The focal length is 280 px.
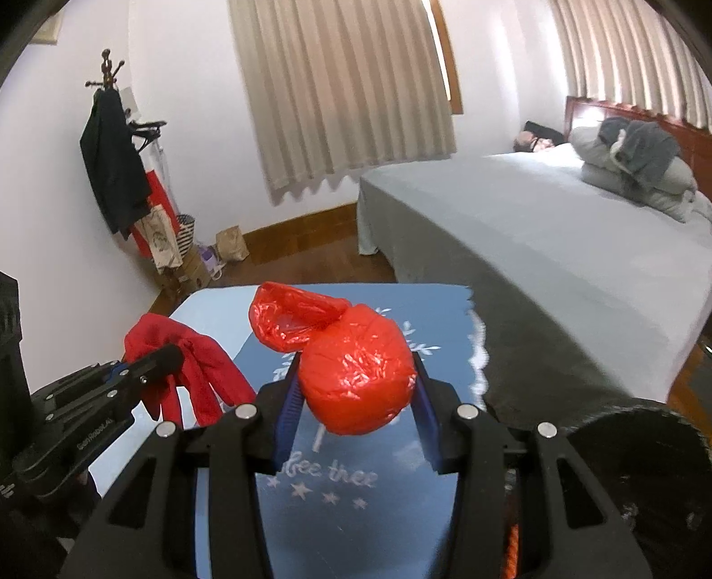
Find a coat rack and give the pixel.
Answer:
[108,71]

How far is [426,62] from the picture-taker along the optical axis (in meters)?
1.55

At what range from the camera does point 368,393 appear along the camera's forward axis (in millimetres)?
88

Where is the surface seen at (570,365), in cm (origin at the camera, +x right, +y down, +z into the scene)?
(36.6, 12.8, 35.3)

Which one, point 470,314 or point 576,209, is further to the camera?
point 576,209

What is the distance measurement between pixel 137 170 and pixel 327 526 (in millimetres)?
1306

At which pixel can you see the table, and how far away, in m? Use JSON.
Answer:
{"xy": [401, 493], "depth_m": 0.187}

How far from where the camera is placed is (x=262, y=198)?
1.96 meters

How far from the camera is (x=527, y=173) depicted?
1111 millimetres

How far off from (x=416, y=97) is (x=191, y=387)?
7.419 ft

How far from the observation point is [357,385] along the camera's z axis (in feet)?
0.29

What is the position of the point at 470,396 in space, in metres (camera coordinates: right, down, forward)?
(0.123, 0.114, 0.261)

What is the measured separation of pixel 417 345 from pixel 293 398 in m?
0.26

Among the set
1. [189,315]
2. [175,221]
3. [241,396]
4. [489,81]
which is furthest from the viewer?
[489,81]

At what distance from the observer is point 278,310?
0.394 ft

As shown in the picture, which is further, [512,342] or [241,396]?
[512,342]

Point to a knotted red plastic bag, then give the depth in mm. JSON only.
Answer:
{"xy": [356, 380], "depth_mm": 90}

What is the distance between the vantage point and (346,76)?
5.089ft

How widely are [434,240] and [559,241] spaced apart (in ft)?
1.31

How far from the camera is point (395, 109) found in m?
1.73
